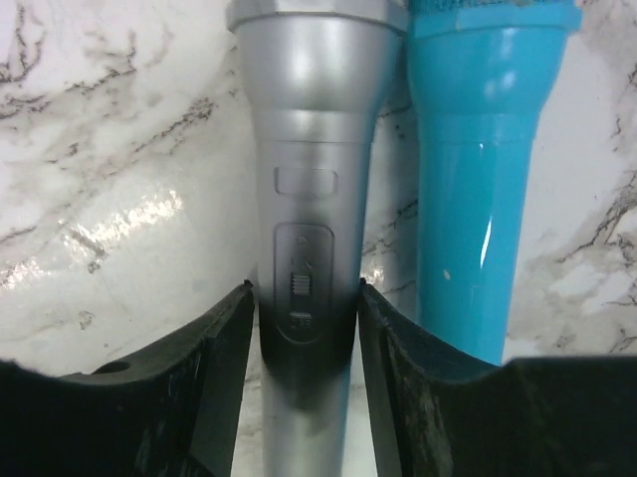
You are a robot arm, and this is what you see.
(1) Please estimate how far the spot at (524, 271) lies from the spot at (293, 384). Answer in mm. Answer in a sentence.
Solution: The Euclidean distance from the spot at (524, 271) to the spot at (293, 384) measures 111 millimeters.
(2) Am I right that the spot at (263, 359) is closer to the camera than the spot at (576, 404), or not?
Solution: No.
(3) Depth difference? the spot at (524, 271) vs. the spot at (293, 384). Answer in mm. Answer in a sentence.
Solution: Behind the spot at (293, 384), at a greater camera distance, sits the spot at (524, 271), by 35 millimeters.
